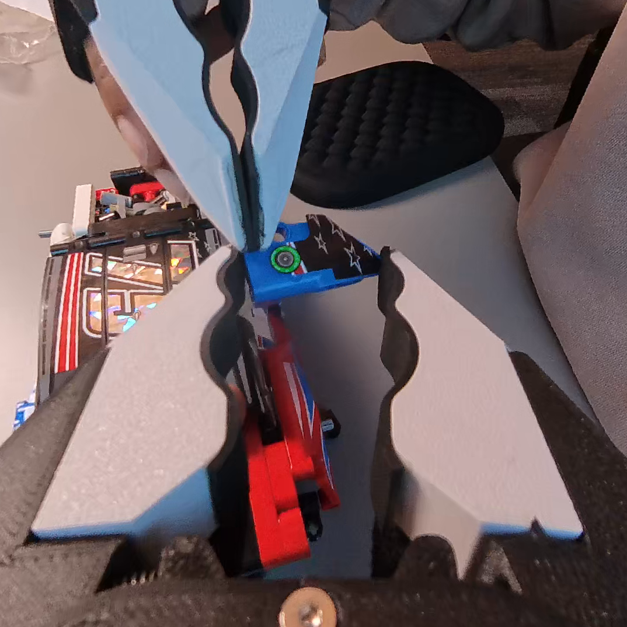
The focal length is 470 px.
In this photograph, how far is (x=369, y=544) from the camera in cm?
20.0

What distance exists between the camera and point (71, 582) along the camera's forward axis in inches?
2.27

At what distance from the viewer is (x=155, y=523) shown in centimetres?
6.5

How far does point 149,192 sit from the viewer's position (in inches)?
11.13

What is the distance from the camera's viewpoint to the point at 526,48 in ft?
5.889

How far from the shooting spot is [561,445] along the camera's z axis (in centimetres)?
7.5

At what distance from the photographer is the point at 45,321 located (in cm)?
17.8

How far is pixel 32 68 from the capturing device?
0.408m
